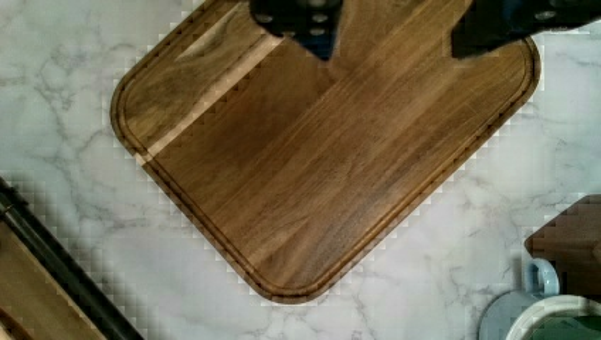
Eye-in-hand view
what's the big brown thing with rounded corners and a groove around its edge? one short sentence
It looks like a wooden cutting board.
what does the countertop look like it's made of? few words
white marble or marble-look laminate
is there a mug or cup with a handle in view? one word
Yes
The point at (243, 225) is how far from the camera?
17.7 inches
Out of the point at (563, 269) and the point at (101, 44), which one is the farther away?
the point at (101, 44)
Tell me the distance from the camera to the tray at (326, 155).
17.9 inches
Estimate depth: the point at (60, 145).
19.0 inches
